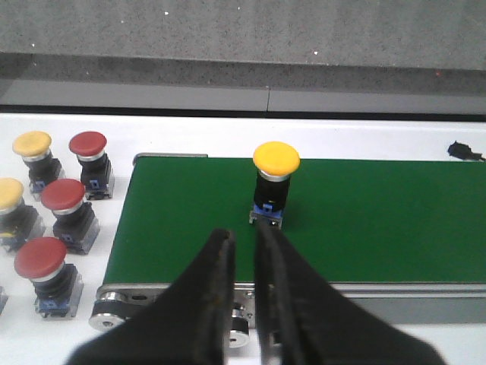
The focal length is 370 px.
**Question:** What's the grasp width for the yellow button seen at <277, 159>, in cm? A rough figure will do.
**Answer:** 4 cm

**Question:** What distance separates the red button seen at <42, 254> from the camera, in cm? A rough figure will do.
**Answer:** 30 cm

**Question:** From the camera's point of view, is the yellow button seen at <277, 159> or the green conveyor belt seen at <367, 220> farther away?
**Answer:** the green conveyor belt

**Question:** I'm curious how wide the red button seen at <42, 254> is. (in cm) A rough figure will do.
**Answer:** 4 cm

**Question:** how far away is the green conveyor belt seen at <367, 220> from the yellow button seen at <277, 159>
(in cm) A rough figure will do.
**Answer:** 12 cm

